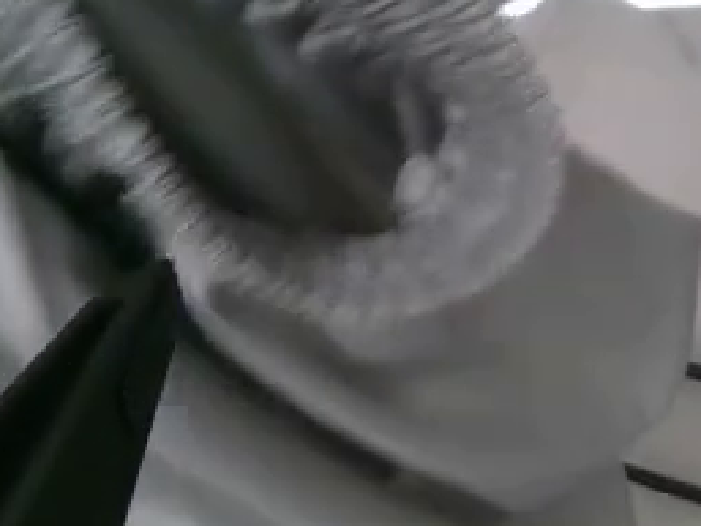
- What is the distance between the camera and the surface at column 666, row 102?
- About 1.23 m from the camera.
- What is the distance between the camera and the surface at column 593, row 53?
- About 1.33 m from the camera.
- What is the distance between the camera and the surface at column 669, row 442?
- About 0.96 m from the camera.
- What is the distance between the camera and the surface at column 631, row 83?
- About 1.27 m from the camera.
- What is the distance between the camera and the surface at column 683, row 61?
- About 1.26 m from the camera.
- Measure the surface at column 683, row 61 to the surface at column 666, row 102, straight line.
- About 0.08 m.
